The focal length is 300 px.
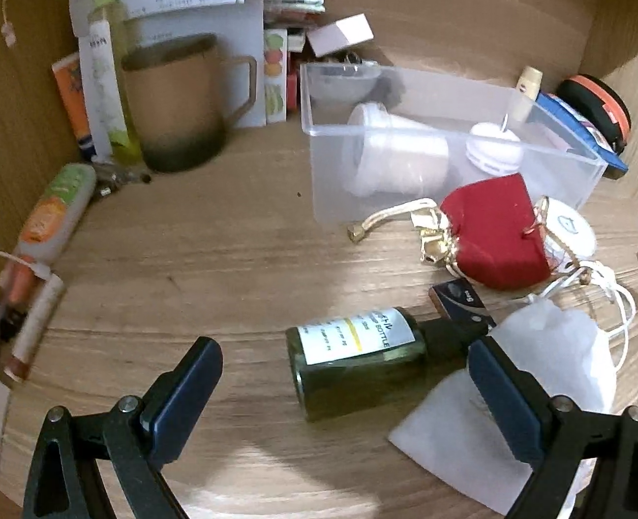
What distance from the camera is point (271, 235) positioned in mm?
201

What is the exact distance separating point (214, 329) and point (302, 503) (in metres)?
0.099

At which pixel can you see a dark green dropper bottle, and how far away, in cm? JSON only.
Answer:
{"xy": [356, 360], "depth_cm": 10.4}

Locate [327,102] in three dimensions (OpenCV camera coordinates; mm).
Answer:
(7, -161, 282)

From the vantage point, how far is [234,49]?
236 millimetres

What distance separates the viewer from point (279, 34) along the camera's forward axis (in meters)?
0.241

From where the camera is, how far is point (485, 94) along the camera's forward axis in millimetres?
271

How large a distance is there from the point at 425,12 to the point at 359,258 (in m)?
0.379

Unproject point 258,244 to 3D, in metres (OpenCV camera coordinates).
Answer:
(-0.040, -0.009, 0.195)

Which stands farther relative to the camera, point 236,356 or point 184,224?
point 184,224

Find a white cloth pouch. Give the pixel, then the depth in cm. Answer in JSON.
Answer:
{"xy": [569, 350], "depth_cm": 9.0}

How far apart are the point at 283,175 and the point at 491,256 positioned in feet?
0.568

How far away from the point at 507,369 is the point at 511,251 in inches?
4.47

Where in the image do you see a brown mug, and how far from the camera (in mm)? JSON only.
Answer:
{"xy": [179, 104], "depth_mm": 202}

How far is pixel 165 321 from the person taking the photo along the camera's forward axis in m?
0.156

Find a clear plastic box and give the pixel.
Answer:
(445, 153)

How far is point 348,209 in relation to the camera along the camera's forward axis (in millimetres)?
201

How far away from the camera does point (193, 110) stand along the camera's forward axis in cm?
21.4

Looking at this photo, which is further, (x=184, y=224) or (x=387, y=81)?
(x=387, y=81)

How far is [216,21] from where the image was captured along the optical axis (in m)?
0.208

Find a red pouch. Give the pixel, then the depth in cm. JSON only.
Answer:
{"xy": [499, 232], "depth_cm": 16.7}

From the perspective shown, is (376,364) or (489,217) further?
(489,217)
